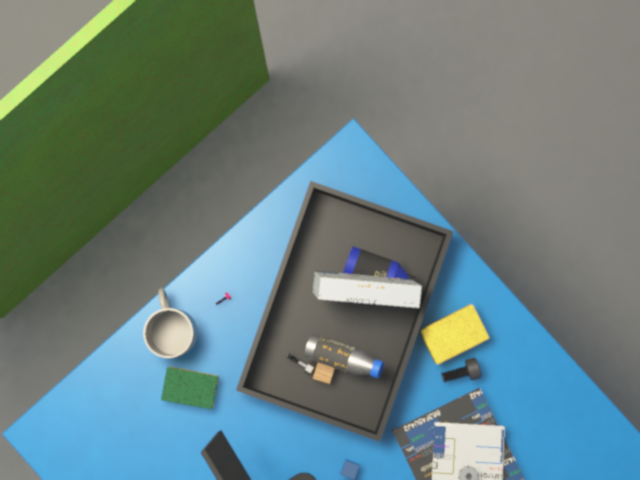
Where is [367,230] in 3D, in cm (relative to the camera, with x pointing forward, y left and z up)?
(229.9, -8.4, 1.7)

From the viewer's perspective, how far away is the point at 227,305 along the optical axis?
229.5 centimetres

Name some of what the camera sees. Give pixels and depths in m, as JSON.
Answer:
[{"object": "cube", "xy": [350, 469], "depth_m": 2.253}, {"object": "sponge", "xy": [189, 387], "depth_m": 2.255}]

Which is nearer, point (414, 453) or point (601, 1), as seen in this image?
point (414, 453)

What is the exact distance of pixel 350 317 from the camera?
7.516 feet

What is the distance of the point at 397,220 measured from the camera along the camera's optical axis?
229.8 cm

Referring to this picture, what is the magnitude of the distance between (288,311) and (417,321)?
23.4cm

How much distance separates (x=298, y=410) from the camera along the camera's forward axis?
2210 millimetres

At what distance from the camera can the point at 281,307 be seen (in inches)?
90.22

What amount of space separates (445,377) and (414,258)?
0.707 ft

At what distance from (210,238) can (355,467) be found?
3.260ft

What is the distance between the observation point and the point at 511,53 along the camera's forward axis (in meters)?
3.131

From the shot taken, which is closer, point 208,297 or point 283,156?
point 208,297

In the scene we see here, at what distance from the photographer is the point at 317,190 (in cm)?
226.7

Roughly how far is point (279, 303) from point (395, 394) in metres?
0.263

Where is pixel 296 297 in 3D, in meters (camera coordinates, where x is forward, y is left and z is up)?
(2.293, 0.041, -0.101)

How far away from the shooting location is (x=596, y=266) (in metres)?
3.103

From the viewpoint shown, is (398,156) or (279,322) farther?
(398,156)
